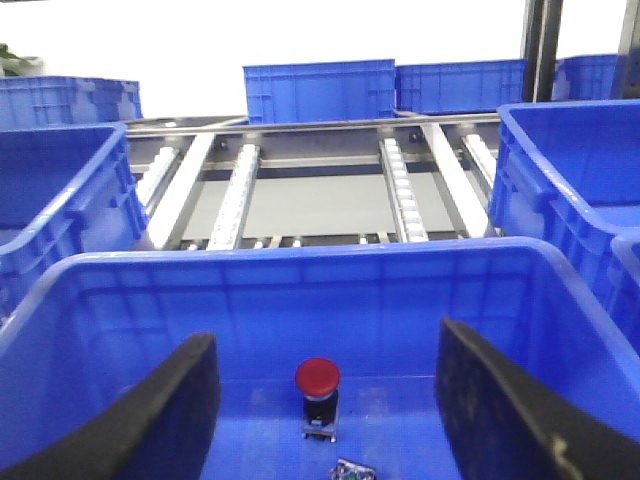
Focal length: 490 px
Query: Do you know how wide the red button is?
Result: Approximately 4 centimeters.
